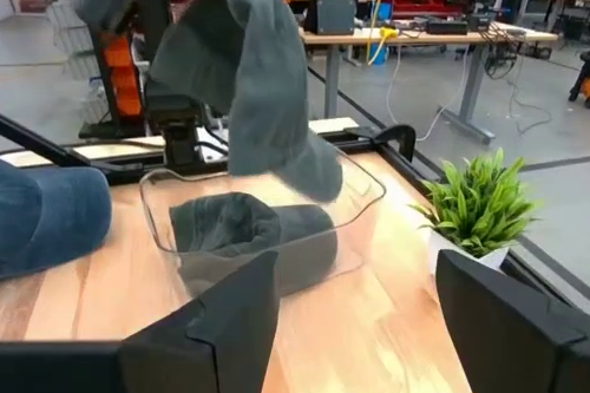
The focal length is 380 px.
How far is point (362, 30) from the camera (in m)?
2.32
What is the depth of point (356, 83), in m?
3.90
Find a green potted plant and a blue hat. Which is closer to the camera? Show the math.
Green potted plant: pixel (478, 211), depth ~ 38.9 cm
Blue hat: pixel (25, 216), depth ~ 43.6 cm
Compare the depths: 38.9 < 43.6
Answer: green potted plant
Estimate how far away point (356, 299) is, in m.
0.44
